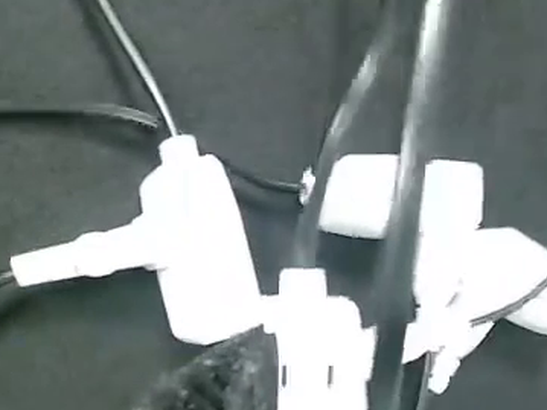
> how far between point x=467, y=345 and the white plugs @ x=194, y=250
104 millimeters
> What's the camera's distance to the white plugs @ x=194, y=250?
191 millimeters
> Point x=271, y=229 — depth?
227 millimeters
> Estimate how far from the lens point x=23, y=29 is.
211 millimeters
> i need the depth for point x=467, y=345
232 millimeters
> In the actual world, point x=23, y=29 is how far from point x=139, y=121?
40 millimeters
> Distance from camera to point x=95, y=177: does it exceed 500 millimeters? Yes or no?
no
